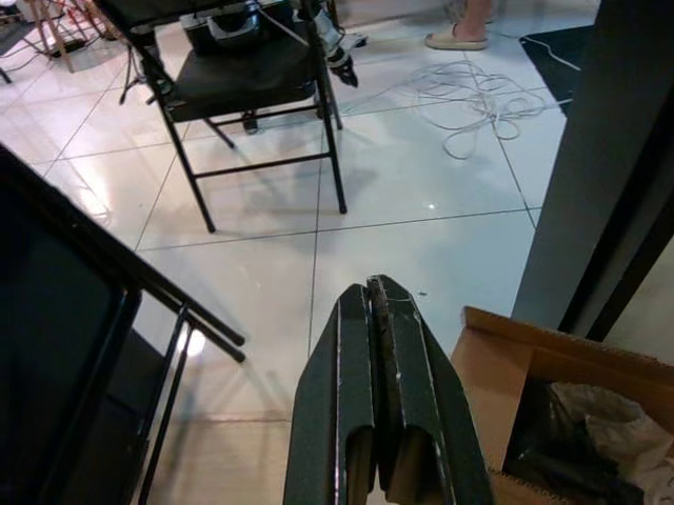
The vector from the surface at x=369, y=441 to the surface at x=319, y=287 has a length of 98.6 cm.
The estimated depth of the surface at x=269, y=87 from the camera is 96.2 cm.
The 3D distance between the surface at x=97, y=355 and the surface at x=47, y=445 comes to 13.7 cm.
